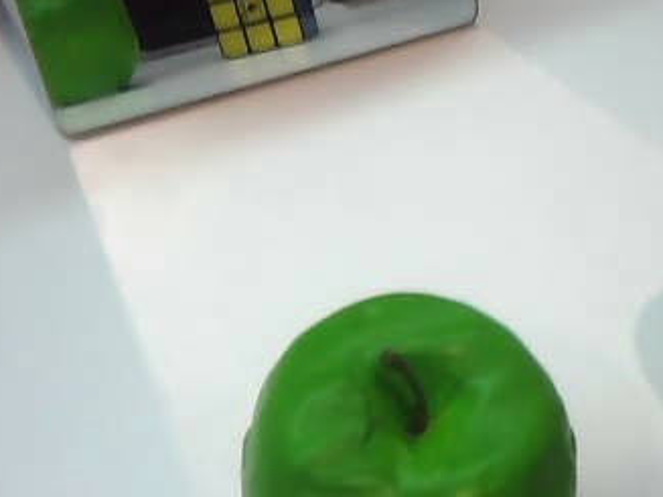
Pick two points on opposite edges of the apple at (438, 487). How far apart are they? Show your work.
Physical span ≈ 7.4 cm
Edges: (242, 487), (576, 487)
Apparent span = 576 - 242 = 334 px
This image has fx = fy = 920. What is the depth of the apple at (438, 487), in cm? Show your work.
Depth = focal length × physical span / apparent span = 920 × 7.4 / 334 = 20.4 cm
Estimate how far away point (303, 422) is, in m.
0.197
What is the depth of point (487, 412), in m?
0.203
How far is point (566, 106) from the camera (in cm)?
40.0
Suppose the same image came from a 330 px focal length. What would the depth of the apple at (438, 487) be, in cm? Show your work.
Depth = focal length × physical span / apparent span = 330 × 7.4 / 334 = 7.3 cm
